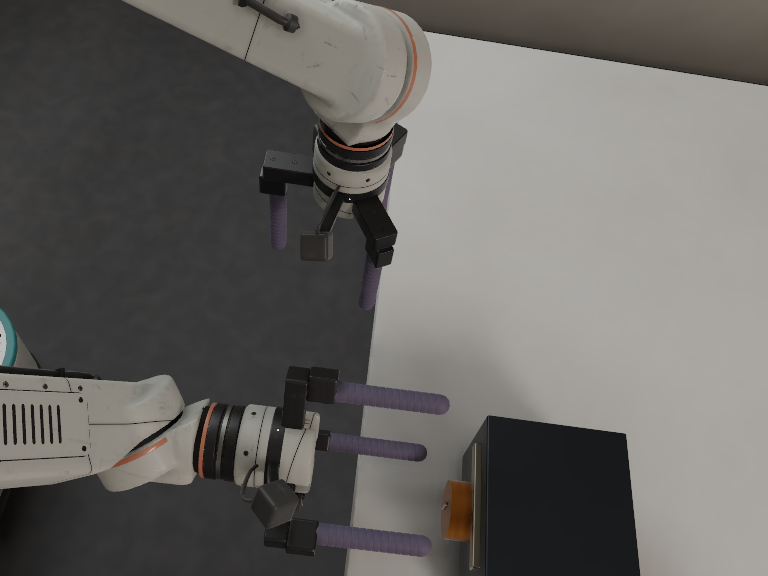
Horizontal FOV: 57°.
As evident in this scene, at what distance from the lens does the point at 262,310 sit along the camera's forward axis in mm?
1650

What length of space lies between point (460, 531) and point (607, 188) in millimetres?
545

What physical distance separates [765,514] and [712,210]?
413 millimetres

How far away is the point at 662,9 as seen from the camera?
213.4cm

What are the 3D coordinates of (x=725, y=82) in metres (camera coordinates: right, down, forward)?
(0.539, -0.324, 1.120)

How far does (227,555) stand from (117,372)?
0.461 metres

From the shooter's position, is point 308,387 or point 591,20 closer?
point 308,387

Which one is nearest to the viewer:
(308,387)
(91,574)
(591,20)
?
(308,387)

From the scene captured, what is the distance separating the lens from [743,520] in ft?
2.407

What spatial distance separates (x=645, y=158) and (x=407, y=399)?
0.621 meters

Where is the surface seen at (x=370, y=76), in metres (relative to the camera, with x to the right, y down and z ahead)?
(-0.010, -0.150, 0.505)

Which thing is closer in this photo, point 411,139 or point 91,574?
point 411,139

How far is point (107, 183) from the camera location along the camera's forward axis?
179.6 cm

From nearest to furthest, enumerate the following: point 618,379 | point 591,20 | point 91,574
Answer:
point 618,379 → point 91,574 → point 591,20

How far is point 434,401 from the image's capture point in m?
0.574

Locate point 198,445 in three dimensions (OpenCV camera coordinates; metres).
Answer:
(-0.150, 0.128, 0.576)

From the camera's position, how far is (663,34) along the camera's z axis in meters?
2.204

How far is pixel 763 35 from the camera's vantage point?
7.137ft

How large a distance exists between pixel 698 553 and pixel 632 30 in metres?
1.889

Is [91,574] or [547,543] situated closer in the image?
[547,543]

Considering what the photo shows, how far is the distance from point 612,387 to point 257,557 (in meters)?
0.850

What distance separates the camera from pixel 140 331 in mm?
1585

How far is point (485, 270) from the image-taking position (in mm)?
868
